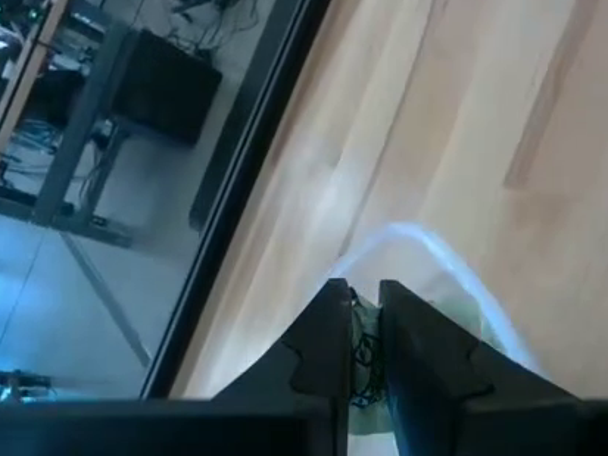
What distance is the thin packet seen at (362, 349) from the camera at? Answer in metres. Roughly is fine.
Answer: 0.1
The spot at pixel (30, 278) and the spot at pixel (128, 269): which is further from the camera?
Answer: spot at pixel (30, 278)
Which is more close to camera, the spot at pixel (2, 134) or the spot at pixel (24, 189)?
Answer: spot at pixel (2, 134)
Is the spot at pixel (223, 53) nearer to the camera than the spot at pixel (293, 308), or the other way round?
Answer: spot at pixel (293, 308)
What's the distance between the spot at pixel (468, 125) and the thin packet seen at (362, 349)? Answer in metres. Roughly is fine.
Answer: 0.2
